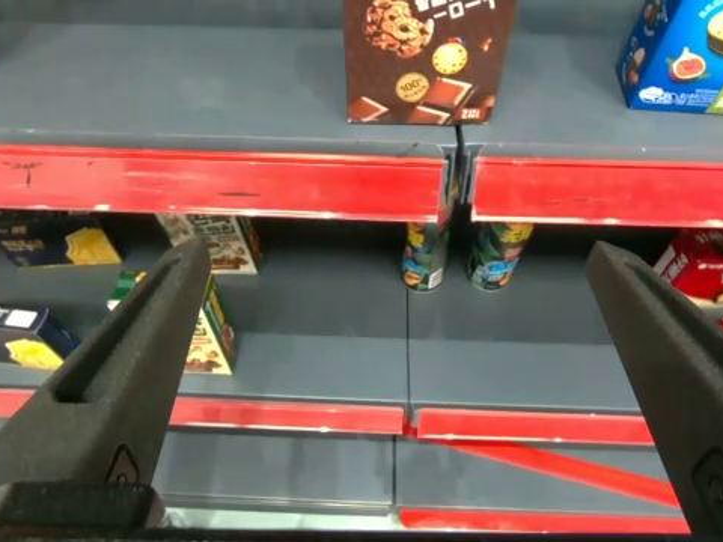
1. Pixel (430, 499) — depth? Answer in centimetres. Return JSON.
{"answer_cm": 85.0}
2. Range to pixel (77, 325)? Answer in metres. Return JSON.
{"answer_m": 0.697}
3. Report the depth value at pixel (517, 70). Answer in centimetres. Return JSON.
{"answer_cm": 35.5}
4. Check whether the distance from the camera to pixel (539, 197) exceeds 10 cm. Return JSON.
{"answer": true}
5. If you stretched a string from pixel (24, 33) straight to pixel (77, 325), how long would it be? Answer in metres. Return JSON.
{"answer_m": 0.432}
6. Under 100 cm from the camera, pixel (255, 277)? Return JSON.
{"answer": true}
